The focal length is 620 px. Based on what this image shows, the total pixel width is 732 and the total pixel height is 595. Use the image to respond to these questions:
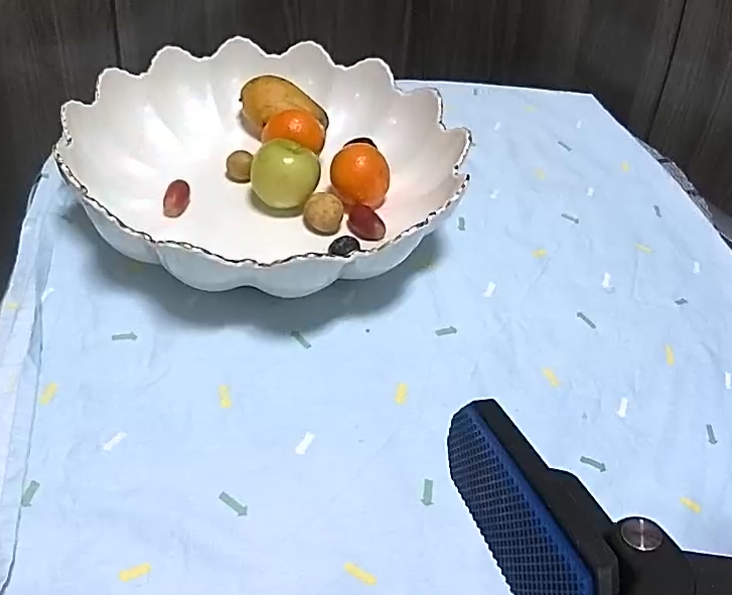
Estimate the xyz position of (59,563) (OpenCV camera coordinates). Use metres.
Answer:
(-0.128, 0.124, 0.235)

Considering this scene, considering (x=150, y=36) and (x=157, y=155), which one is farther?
(x=150, y=36)

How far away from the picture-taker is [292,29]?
694 millimetres

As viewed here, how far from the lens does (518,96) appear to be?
0.621 m

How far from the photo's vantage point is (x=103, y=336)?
1.089ft

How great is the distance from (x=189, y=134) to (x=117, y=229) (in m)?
0.188

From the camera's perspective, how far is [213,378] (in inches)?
12.88

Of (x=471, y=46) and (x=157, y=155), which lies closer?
(x=157, y=155)

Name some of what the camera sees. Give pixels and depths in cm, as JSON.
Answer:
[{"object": "white scalloped bowl", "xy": [129, 141], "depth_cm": 43.3}]

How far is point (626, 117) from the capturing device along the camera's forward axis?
65.1cm

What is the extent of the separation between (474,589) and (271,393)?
149 millimetres

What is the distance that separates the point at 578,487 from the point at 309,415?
24.1cm

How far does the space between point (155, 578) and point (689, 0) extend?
0.663m

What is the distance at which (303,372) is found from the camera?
34.2 cm

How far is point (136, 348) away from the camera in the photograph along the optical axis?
33.2cm

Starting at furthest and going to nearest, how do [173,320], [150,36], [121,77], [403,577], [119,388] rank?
[150,36] → [121,77] → [173,320] → [119,388] → [403,577]

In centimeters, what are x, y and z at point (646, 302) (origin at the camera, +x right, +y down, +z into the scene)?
(20.6, 0.8, 41.7)

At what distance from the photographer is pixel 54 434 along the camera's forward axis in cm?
28.1
